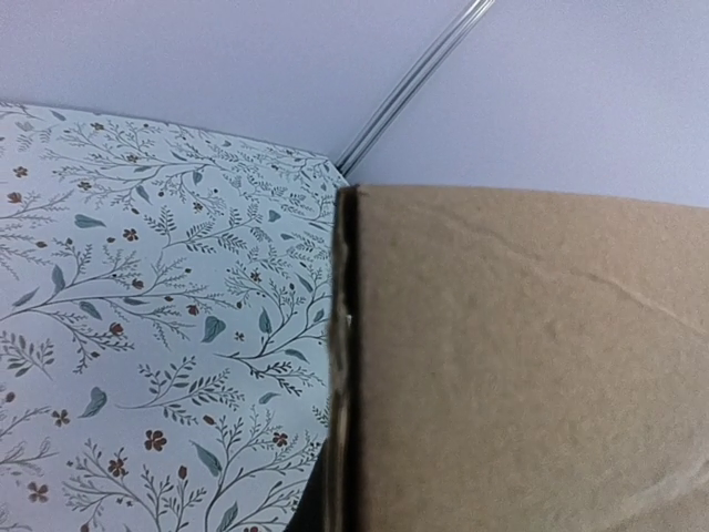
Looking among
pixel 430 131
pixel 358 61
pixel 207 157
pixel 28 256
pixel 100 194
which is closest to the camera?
pixel 28 256

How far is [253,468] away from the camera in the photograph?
0.253 metres

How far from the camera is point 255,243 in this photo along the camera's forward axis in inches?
17.49

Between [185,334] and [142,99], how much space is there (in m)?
0.361

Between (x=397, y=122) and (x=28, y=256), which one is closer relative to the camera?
(x=28, y=256)

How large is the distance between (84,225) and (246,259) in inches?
7.21

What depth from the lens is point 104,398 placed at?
21.4 centimetres

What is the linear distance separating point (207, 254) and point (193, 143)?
8.78 inches

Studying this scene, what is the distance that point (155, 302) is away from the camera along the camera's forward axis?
0.299 metres

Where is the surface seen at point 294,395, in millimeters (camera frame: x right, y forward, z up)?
(-52, 328, -123)

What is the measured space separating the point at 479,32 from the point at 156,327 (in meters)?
0.771

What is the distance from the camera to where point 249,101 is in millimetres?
572

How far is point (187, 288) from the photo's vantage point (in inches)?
13.16

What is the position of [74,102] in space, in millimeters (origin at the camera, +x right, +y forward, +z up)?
(-366, 378, 209)

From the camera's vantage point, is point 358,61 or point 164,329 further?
point 358,61

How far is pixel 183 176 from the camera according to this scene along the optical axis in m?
0.441

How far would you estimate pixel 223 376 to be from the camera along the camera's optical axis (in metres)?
0.295

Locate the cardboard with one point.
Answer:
(532, 366)
